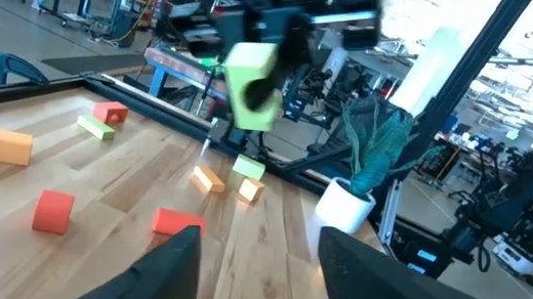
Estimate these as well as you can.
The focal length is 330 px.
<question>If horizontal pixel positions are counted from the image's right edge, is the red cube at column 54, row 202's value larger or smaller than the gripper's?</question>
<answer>larger</answer>
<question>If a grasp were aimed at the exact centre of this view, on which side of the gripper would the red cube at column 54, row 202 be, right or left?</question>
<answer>left</answer>
